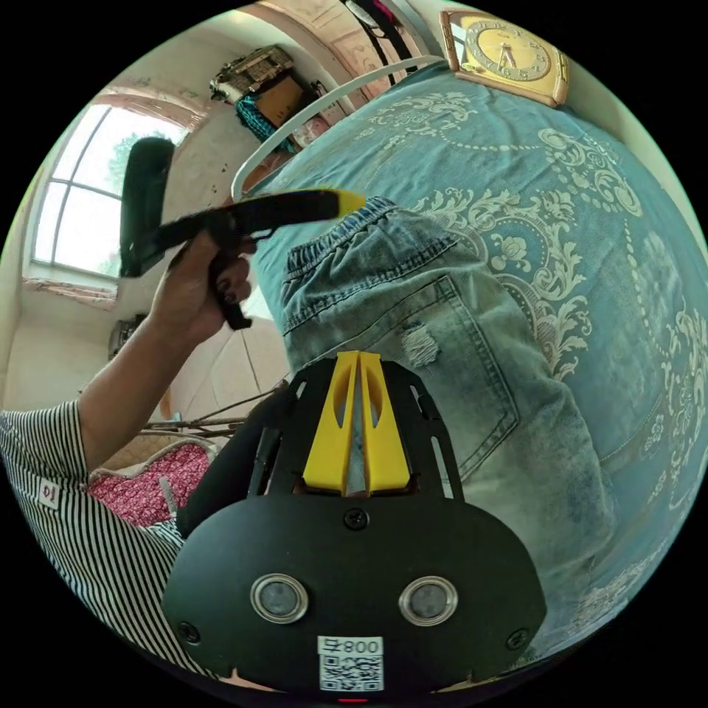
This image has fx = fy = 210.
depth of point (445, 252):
18.9 cm
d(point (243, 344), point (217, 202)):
211.9 cm
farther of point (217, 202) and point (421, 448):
Point (217, 202)
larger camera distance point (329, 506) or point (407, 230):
Point (407, 230)
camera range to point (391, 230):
20.8 cm
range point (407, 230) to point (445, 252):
4.9 cm
